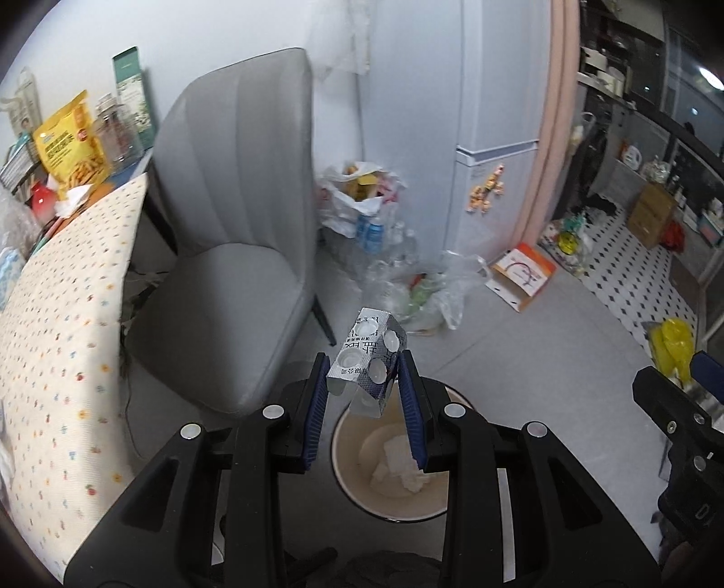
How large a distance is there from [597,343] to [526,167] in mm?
798

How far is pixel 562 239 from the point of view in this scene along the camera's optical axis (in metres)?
1.113

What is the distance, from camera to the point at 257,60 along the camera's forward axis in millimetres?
424

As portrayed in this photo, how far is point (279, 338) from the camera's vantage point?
49.5 centimetres

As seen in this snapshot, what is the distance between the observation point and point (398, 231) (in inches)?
38.08

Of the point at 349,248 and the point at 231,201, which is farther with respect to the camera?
the point at 349,248

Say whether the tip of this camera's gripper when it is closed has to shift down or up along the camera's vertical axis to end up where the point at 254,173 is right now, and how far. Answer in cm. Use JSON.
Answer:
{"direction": "up", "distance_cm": 28.9}

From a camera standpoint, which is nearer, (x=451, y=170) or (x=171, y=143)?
(x=171, y=143)

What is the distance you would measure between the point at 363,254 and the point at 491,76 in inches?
27.66

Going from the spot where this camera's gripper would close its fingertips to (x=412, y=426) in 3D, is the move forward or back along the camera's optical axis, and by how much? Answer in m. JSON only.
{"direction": "back", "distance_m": 0.052}

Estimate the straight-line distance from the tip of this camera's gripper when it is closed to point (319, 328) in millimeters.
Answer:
906

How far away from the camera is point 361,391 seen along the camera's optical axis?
108 mm

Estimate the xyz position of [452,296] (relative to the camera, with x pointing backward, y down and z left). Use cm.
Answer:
(-79.2, 2.1, -26.8)

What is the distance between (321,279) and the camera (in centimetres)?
118.4

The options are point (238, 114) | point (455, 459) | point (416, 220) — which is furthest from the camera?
point (416, 220)

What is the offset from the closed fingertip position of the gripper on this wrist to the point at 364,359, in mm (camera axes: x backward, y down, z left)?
(16, -6, -1)

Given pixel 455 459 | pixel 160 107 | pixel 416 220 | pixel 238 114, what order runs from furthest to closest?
1. pixel 416 220
2. pixel 160 107
3. pixel 238 114
4. pixel 455 459

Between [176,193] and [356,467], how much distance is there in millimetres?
783

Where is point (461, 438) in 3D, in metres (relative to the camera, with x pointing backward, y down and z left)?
(-0.063, 0.039, -0.026)

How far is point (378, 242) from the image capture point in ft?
2.937

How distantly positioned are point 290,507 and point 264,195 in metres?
0.852

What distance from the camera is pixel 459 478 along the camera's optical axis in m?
0.050

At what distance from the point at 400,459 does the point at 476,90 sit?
2.944ft

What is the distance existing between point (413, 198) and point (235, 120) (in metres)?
0.659

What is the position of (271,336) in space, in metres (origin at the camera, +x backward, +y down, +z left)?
(-0.496, 0.087, 0.168)

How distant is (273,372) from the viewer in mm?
467
